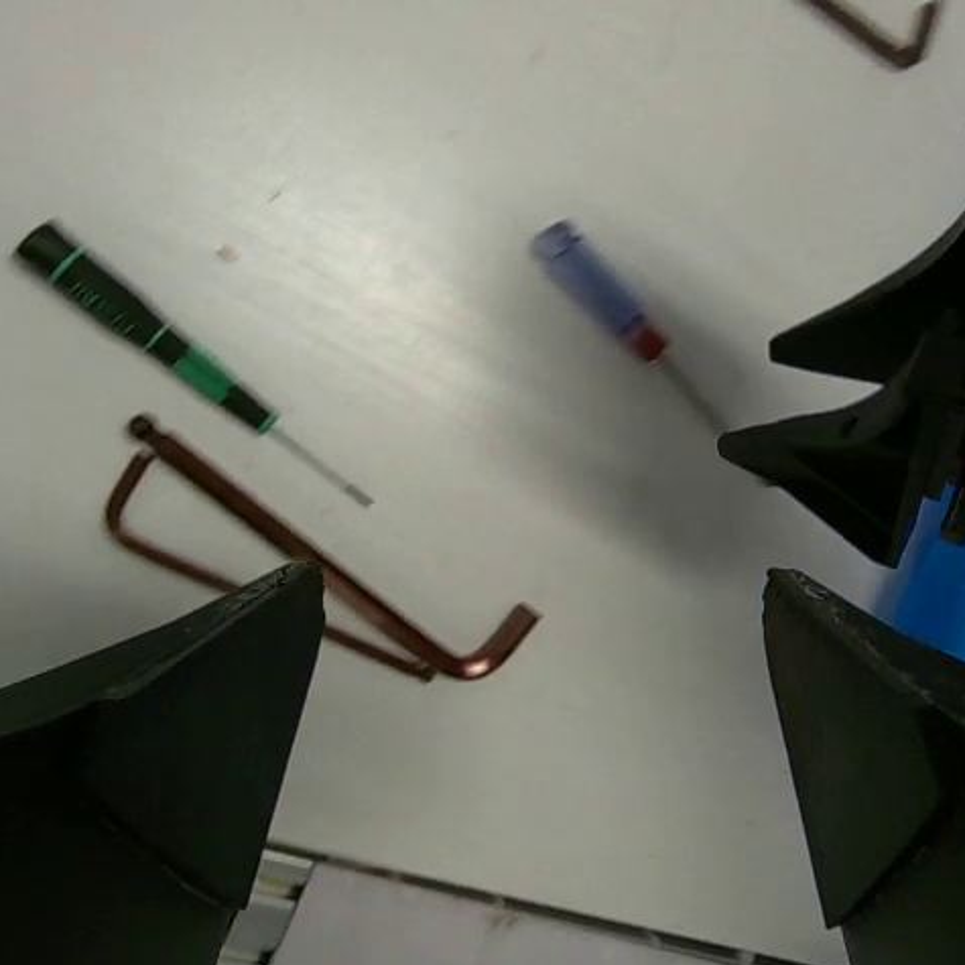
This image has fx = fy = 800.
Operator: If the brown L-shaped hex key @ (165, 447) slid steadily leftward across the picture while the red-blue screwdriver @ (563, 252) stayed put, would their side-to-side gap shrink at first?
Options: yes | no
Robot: no
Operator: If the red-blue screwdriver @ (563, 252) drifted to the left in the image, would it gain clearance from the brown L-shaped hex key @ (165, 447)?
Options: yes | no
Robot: no
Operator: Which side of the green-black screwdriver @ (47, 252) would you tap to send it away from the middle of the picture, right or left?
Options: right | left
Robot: right
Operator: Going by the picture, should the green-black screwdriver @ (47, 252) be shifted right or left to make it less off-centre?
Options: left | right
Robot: right
